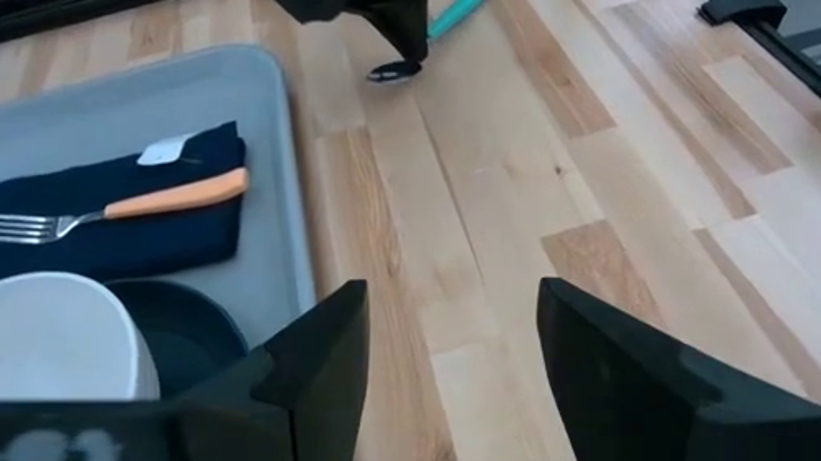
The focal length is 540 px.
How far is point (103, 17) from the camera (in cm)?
60.6
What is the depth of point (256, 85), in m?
0.471
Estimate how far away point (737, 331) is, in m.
0.292
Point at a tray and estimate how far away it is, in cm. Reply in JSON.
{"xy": [88, 123], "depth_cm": 48.0}
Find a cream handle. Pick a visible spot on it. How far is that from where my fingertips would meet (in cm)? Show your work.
Where the fingertips would meet: at (459, 304), depth ~ 11.0 cm
Cream handle: at (217, 189), depth ~ 38.1 cm
Forward = object depth - fingertip depth = 38.1 - 11.0 = 27.1 cm
Right of the fingertips ~ -14.7 cm
Down from the fingertips ~ -3.4 cm
Total distance = sqrt(forward**2 + right**2 + down**2) = sqrt(27.1**2 + (-14.7)**2 + (-3.4)**2) = 31.0 cm
